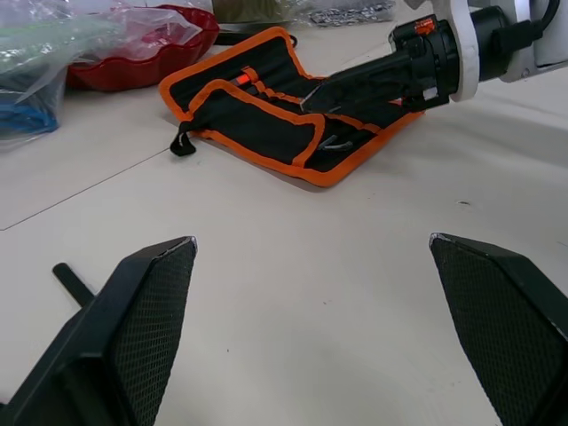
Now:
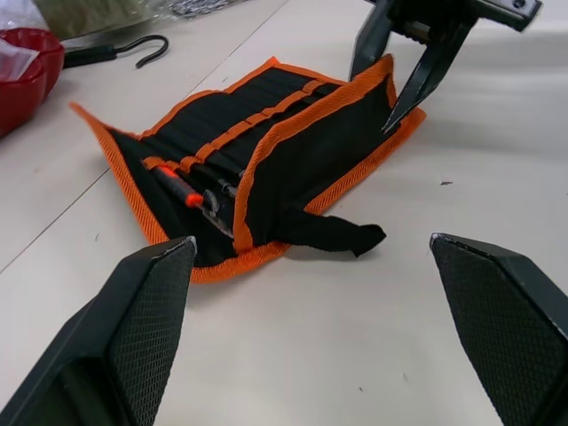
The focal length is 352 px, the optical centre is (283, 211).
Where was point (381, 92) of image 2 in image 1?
moved
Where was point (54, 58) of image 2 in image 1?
[210, 35]
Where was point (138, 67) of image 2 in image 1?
hidden
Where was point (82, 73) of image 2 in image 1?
[225, 51]
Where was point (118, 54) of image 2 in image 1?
hidden
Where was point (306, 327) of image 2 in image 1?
[311, 256]
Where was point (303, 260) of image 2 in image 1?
[329, 218]
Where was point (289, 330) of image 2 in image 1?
[299, 254]
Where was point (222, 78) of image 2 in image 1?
hidden
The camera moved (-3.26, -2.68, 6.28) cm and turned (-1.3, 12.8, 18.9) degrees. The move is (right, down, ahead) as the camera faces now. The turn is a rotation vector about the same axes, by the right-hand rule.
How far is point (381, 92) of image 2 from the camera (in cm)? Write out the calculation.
Match in image 1: it moved, so can't triangulate
Estimated depth ≈ 19.8 cm
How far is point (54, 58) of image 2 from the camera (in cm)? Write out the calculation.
Match in image 1: (210, 35)
Lens distortion: small
With the camera's turn undone = (210, 35) rotated by (1.3, -12.8, -18.9) degrees = (60, 58)
Disparity in x = 60 - 54 = 6 px, too small to triangulate
Estimated depth ≈ 32.8 cm
